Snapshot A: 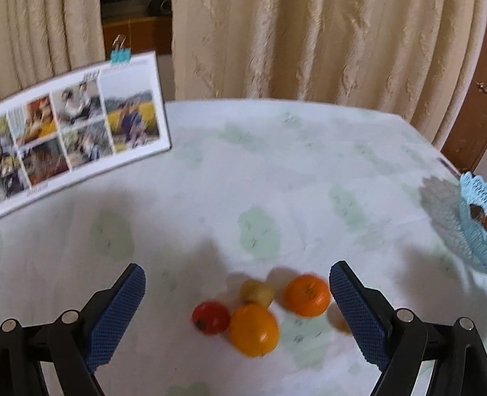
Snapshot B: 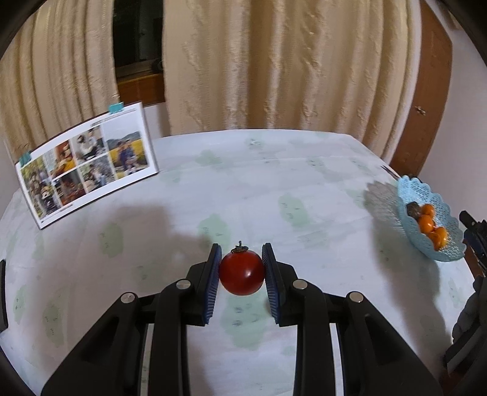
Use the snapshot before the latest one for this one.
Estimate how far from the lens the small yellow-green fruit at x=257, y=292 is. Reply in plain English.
Relative to the camera, the small yellow-green fruit at x=257, y=292 sits at a depth of 0.185 metres.

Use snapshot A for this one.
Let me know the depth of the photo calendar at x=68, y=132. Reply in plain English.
In camera coordinates, the photo calendar at x=68, y=132 has a depth of 0.245 metres.

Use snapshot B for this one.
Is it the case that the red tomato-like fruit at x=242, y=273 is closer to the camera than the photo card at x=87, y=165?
yep

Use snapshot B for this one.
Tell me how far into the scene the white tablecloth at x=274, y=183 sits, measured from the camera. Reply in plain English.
The camera is separated from the white tablecloth at x=274, y=183 by 0.322 metres.

